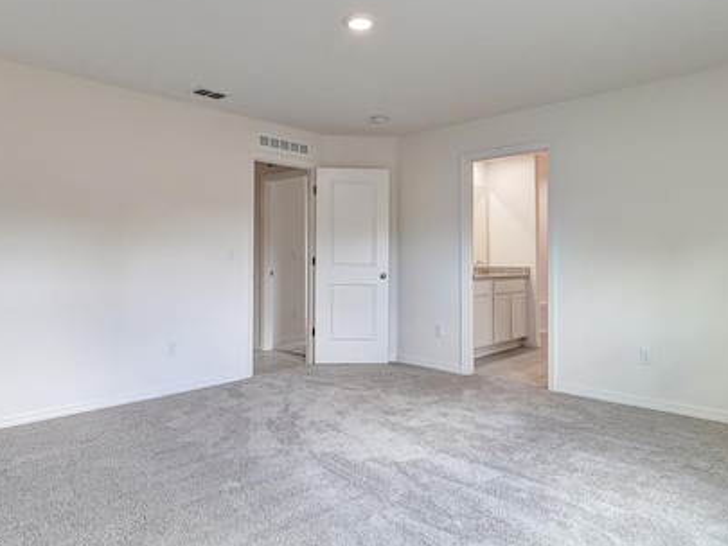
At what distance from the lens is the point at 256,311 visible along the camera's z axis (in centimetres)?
629

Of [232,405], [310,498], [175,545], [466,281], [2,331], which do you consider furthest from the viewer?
[466,281]

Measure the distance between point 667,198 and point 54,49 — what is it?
13.8 ft

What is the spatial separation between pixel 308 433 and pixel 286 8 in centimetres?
243

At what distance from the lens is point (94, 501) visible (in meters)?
2.28

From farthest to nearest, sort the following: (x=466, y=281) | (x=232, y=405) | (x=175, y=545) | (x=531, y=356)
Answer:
(x=531, y=356) → (x=466, y=281) → (x=232, y=405) → (x=175, y=545)

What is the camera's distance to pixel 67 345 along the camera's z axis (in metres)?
3.55

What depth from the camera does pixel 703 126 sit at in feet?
12.0

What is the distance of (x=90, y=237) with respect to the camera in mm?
3654

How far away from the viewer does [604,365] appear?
164 inches

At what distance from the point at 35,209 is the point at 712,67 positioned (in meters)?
4.62

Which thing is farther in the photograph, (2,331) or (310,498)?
(2,331)

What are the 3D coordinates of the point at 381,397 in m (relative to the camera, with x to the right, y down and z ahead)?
(0.13, 0.97, 4.10)

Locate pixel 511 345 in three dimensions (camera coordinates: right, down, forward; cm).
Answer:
(180, 89, 659)

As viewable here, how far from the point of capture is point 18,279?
3.30m

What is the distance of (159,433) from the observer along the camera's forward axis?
126 inches

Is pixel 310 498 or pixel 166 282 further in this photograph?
pixel 166 282

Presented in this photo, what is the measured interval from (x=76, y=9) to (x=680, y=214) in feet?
13.1

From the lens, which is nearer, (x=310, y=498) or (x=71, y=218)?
(x=310, y=498)

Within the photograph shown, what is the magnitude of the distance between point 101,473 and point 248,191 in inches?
108

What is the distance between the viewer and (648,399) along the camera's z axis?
3.95m

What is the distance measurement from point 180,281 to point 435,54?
2.62 m

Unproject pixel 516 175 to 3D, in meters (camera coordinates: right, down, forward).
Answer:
(2.00, -1.30, 6.98)
